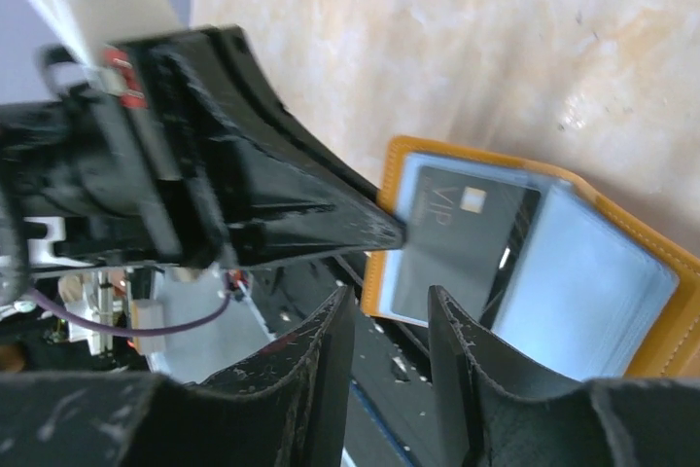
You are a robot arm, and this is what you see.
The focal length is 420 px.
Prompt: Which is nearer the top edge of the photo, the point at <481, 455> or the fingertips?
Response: the fingertips

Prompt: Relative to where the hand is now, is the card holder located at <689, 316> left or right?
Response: right

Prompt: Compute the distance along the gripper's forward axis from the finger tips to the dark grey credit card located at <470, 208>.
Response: 4.8 cm

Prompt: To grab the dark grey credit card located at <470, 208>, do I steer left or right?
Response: right

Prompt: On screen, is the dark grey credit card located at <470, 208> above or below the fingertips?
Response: above

